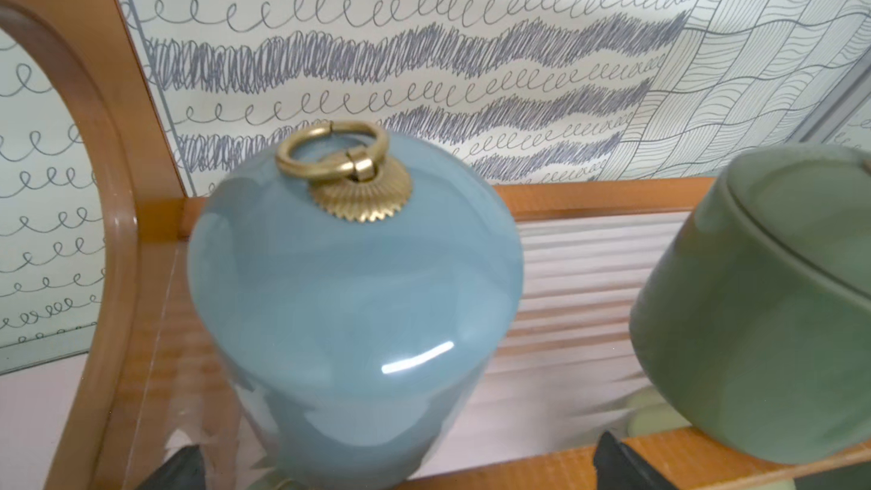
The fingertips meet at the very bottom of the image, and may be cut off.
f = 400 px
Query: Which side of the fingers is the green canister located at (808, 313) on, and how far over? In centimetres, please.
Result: right: 10.4 centimetres
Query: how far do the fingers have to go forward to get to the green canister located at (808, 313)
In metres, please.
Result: 0.022 metres
